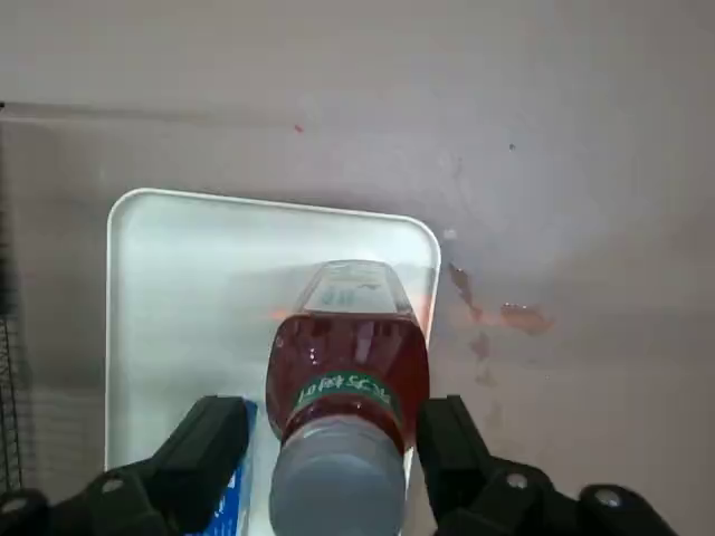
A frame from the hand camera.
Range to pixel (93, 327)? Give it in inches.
14.4
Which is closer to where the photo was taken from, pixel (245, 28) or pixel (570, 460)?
pixel (245, 28)
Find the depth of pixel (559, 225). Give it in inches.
13.9
